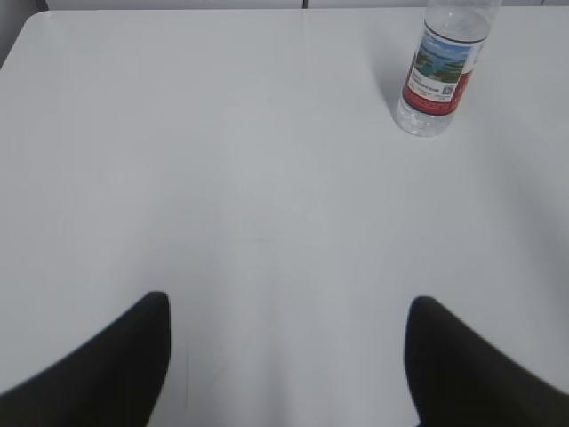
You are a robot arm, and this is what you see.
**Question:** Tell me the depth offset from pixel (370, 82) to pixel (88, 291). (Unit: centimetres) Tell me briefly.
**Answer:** Just about -20.2 centimeters.

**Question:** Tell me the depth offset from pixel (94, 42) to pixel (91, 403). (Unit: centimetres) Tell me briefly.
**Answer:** Just about -52.7 centimeters.

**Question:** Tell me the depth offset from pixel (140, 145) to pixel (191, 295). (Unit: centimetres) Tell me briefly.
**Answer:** Just about -11.2 centimeters.

